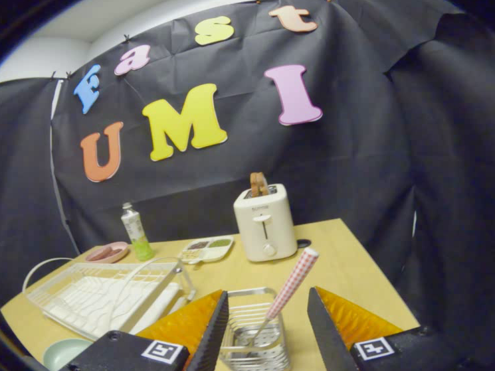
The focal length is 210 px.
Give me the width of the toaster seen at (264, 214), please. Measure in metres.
~0.118 m.

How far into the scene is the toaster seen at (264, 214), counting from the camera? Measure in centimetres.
~44.4 cm.

